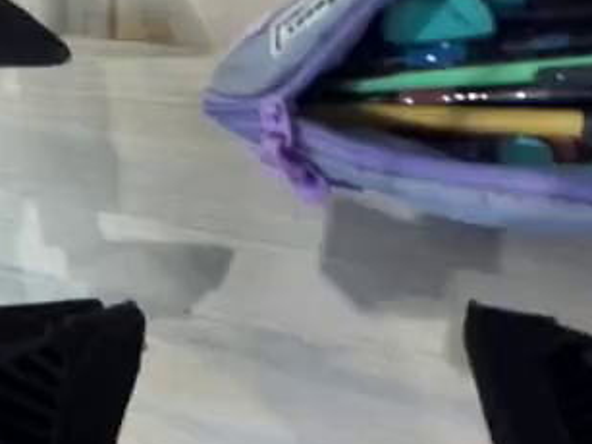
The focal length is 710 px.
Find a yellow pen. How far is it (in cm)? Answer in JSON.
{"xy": [475, 120], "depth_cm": 27.2}
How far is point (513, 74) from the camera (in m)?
0.262
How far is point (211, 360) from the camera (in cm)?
39.1
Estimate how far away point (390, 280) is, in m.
0.339
